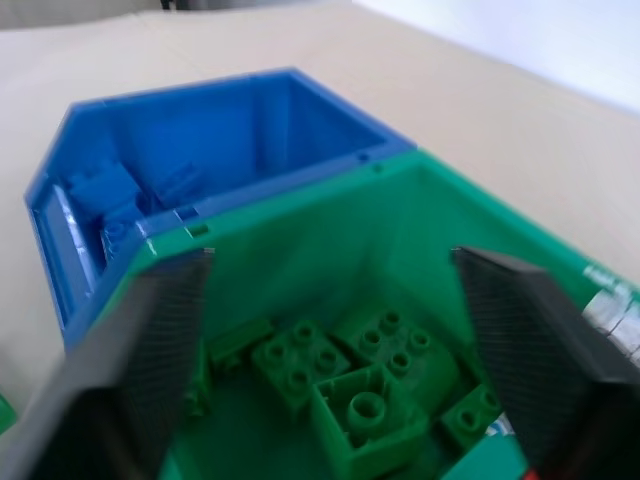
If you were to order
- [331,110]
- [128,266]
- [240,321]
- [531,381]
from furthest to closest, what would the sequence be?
1. [331,110]
2. [240,321]
3. [128,266]
4. [531,381]

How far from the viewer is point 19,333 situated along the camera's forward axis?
0.198 metres

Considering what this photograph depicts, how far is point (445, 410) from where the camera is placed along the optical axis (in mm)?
173

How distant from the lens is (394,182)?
0.195m

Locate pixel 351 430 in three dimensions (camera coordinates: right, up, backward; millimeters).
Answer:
(14, -75, -153)

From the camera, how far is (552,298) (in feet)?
0.223

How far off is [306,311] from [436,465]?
9.0cm

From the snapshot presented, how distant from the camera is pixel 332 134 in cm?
24.9

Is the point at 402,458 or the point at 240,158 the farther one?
the point at 240,158

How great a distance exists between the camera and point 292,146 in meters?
0.287

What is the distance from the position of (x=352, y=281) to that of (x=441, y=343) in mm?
55

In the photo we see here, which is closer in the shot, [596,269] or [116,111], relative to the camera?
[596,269]

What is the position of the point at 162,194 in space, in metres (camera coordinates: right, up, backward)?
(-0.098, 0.029, -0.253)

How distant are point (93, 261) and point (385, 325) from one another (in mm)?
133

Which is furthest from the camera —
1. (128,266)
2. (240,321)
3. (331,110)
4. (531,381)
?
(331,110)

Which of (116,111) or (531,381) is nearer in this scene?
(531,381)

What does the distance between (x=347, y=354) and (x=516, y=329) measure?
12.2 centimetres

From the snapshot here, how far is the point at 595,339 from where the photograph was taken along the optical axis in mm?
61

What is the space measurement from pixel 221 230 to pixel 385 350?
9.3 centimetres

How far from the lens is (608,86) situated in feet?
1.539

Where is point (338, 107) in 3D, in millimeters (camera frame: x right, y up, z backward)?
(14, 80, -240)

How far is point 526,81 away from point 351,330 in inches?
18.76

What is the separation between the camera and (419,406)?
161mm
